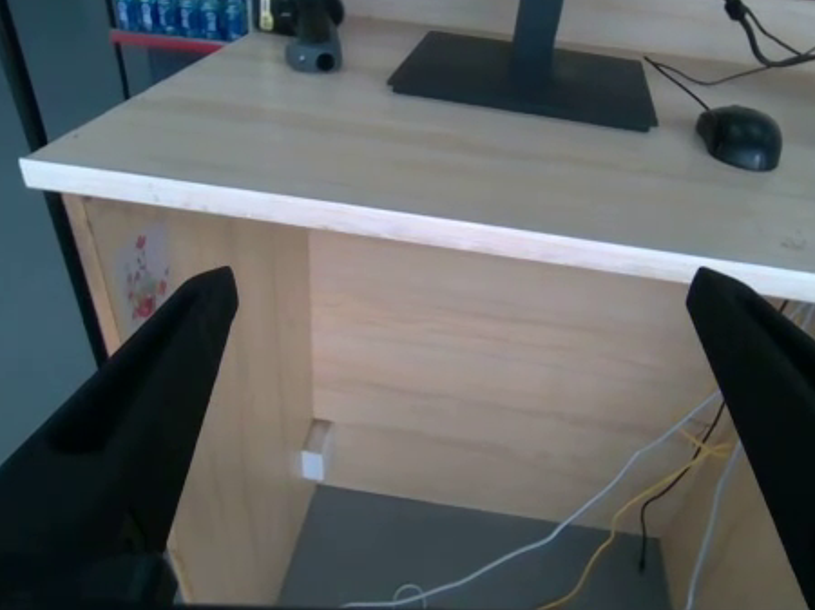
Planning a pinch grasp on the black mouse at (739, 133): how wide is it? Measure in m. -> 0.07 metres
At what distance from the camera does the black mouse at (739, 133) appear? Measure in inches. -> 18 inches
